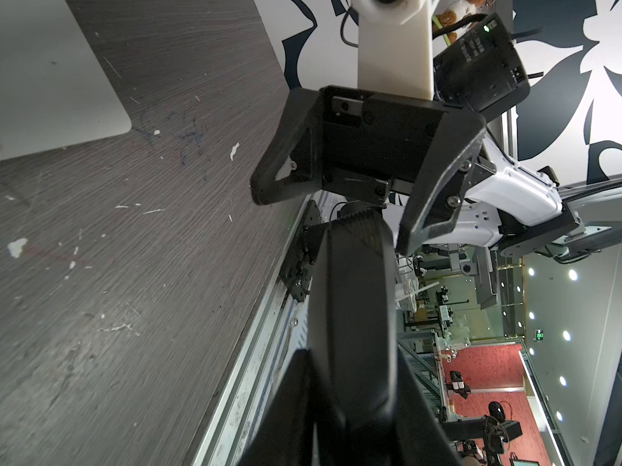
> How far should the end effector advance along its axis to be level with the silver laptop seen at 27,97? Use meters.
0.120 m
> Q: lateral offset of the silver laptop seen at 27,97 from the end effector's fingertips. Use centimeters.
left 19.6 cm
